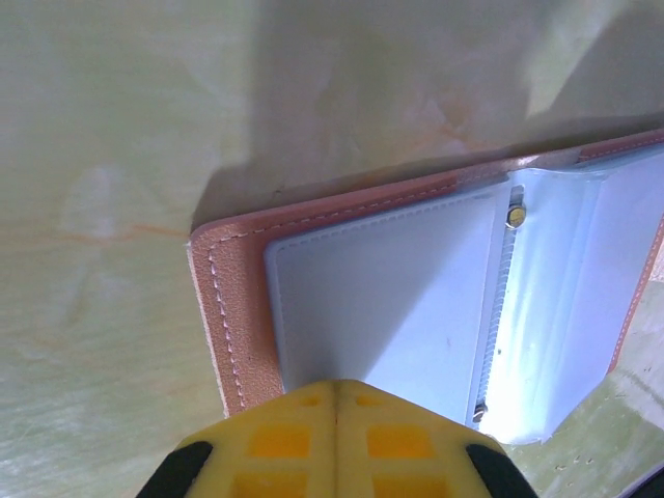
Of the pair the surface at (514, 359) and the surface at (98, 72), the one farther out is the surface at (514, 359).
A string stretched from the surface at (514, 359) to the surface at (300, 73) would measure 0.109 meters.
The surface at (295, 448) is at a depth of 0.067 meters.
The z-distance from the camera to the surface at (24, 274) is 0.062 meters.
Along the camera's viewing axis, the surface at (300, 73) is 0.070 meters out.
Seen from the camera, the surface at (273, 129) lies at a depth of 0.071 meters.
